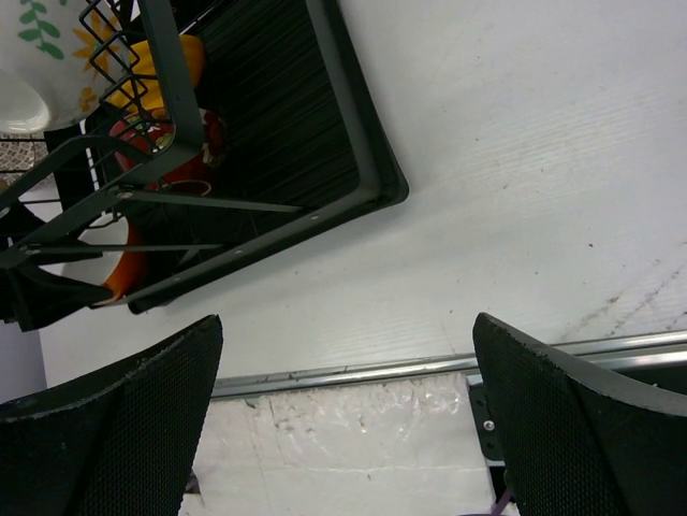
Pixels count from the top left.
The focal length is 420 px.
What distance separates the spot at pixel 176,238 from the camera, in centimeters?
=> 54.4
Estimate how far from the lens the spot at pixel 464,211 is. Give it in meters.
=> 0.399
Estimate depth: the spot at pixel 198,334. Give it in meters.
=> 0.125
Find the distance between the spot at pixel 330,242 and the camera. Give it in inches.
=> 18.5
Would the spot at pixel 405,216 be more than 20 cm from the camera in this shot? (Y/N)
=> Y
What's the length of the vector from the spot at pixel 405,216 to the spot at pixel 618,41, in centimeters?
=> 22.7
